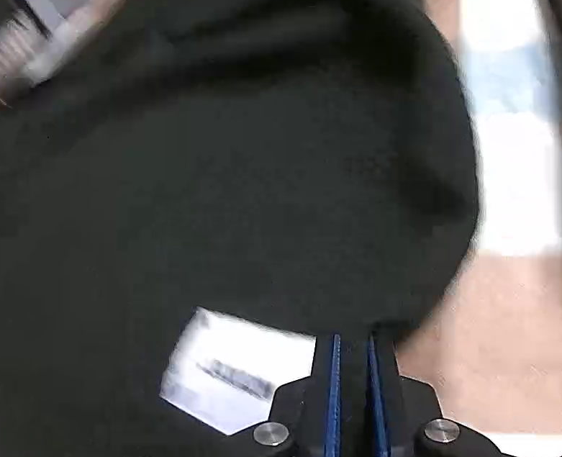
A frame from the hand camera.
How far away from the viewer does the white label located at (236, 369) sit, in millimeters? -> Maybe 168mm.
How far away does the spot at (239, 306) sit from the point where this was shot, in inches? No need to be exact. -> I'd estimate 7in.
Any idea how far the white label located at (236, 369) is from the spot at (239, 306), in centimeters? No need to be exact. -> It comes to 3cm.
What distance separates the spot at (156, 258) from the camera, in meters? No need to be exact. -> 0.23m or so.
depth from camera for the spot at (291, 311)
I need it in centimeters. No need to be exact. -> 17cm.
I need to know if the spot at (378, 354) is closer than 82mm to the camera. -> No
